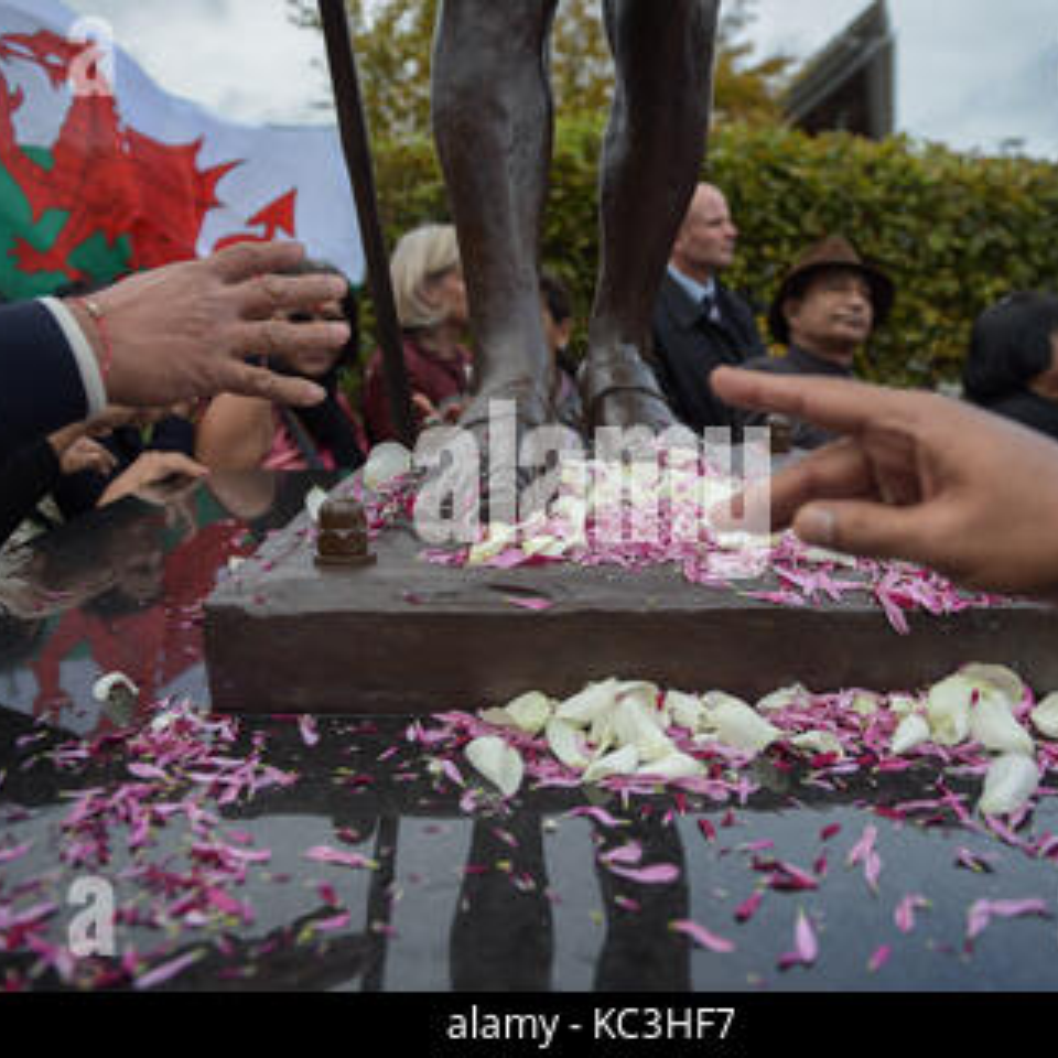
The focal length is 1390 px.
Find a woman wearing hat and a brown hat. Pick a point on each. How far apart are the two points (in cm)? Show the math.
Woman wearing hat: pixel (824, 319), depth ≈ 308.5 cm
Brown hat: pixel (821, 262), depth ≈ 305.3 cm
Difference in the image plane ≈ 11.9 cm
Depth difference = 308.5 - 305.3 = 3.2 cm
Distance = √(difference in the image plane² + depth difference²) = √(11.9² + 3.2²) = 12.3 cm
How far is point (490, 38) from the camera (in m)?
1.842
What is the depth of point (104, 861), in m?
1.274
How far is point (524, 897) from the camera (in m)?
1.245
